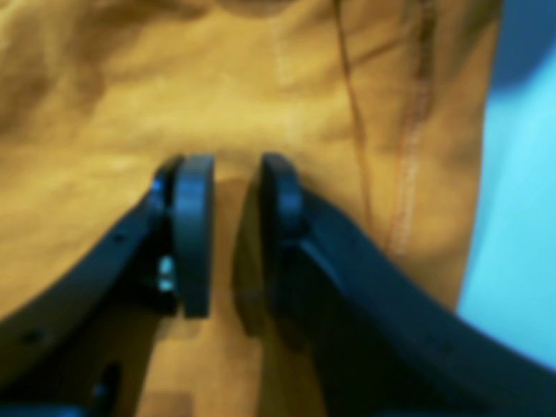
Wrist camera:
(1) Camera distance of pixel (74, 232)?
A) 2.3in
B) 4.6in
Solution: B
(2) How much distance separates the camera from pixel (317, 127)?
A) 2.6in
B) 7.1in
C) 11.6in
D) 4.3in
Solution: D
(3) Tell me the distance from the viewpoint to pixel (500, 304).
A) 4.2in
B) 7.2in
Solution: A
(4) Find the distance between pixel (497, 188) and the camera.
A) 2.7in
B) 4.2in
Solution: B
